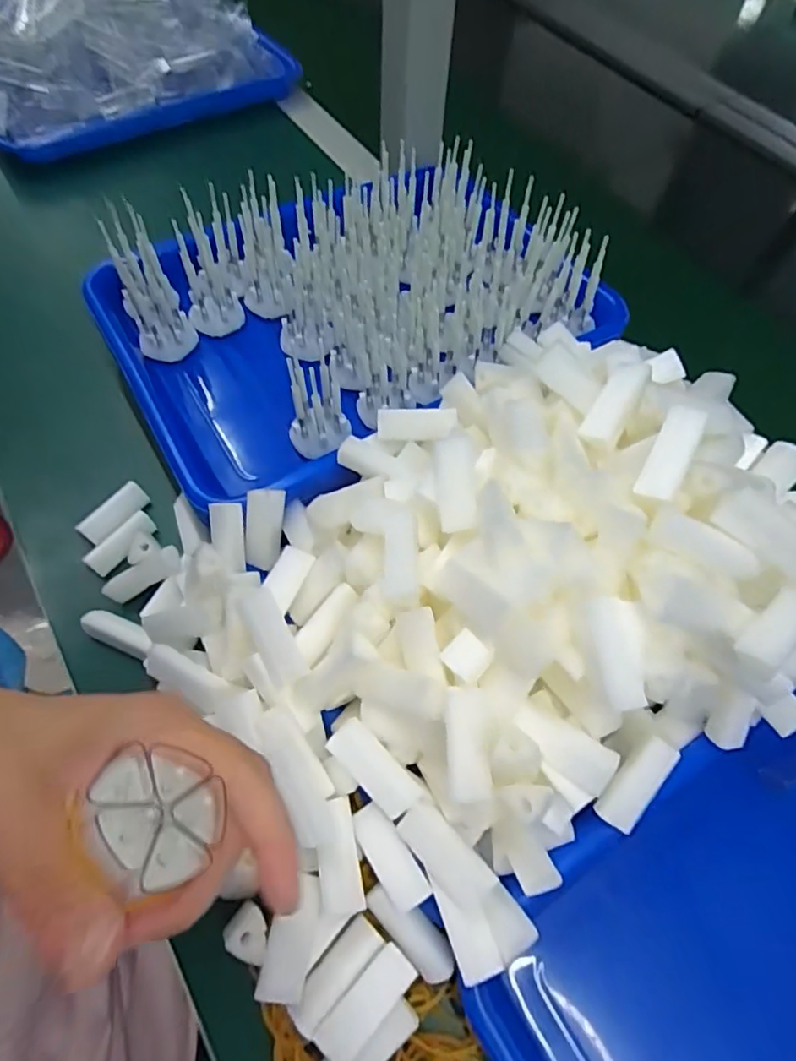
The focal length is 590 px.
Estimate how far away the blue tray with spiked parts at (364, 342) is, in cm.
42.3
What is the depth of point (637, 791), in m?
0.270
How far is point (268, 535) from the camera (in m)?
0.336
